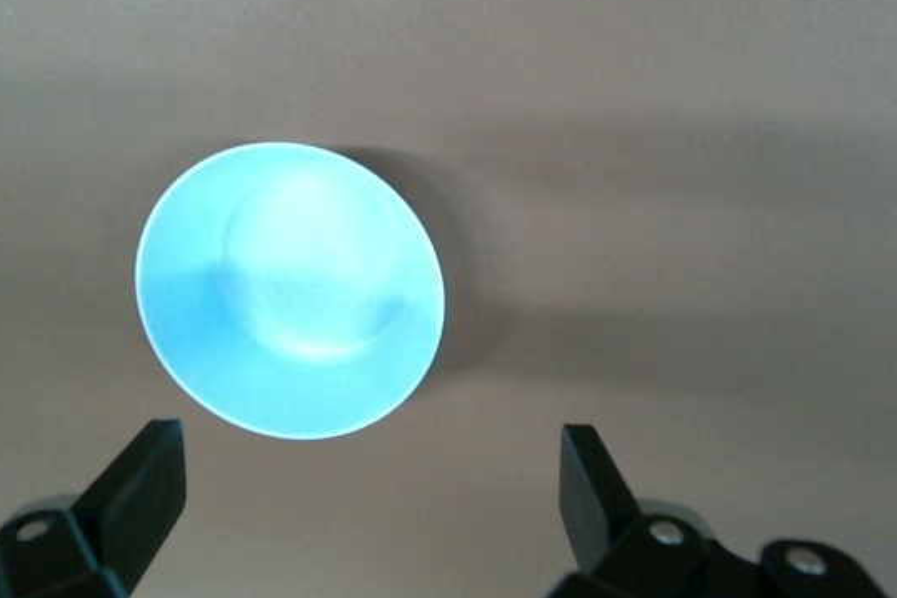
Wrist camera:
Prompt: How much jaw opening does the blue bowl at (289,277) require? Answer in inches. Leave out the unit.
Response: 4.6

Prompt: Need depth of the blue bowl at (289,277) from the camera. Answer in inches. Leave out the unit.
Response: 11.2

